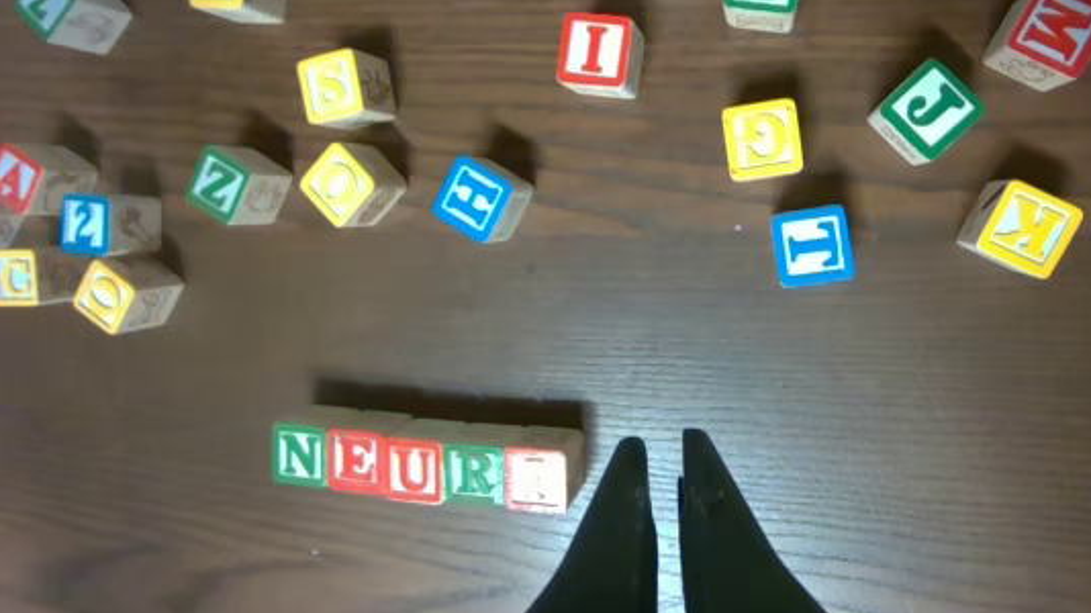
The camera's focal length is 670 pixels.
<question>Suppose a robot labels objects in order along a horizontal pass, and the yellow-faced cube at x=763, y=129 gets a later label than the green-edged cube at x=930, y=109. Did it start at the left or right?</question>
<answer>Right</answer>
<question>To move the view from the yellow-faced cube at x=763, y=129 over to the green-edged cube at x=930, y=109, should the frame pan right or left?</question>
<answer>Right</answer>
